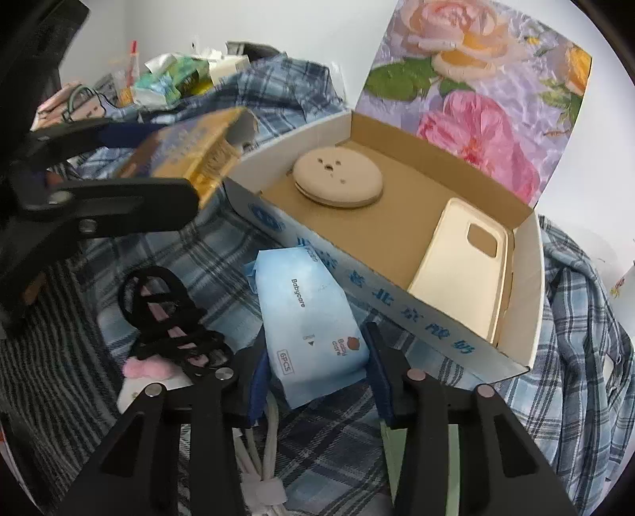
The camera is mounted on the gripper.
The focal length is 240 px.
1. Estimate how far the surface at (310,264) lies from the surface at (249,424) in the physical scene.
about 80 millimeters
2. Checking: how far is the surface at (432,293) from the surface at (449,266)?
about 33 millimeters
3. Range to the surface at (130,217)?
about 55 millimeters
